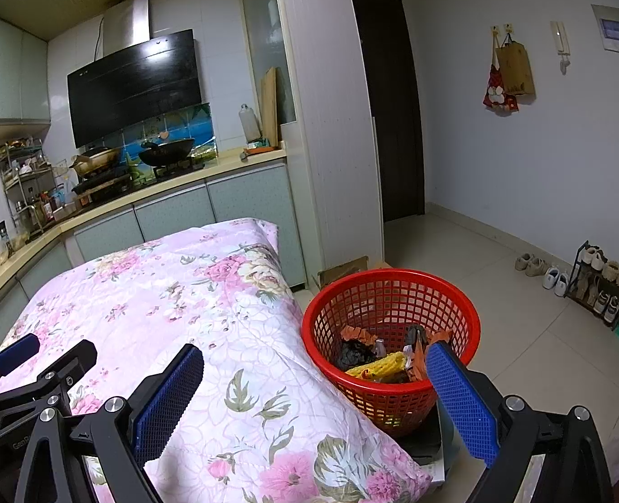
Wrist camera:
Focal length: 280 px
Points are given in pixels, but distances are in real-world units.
Euclidean distance the point at [429, 269] to the point at [439, 423] - 4.4 feet
distance from camera to the point at [436, 183] - 7.3 feet
the point at [259, 88]–the point at [328, 78] distance - 2.4 feet
camera distance the point at [398, 174] minus the point at [439, 423] - 6.2 feet
distance camera to the point at [429, 269] - 5.1 feet
distance from camera to the point at [328, 78] - 3.0 feet
depth at the point at [259, 88] - 4.8 feet
distance camera to the point at [509, 124] - 4.4 feet
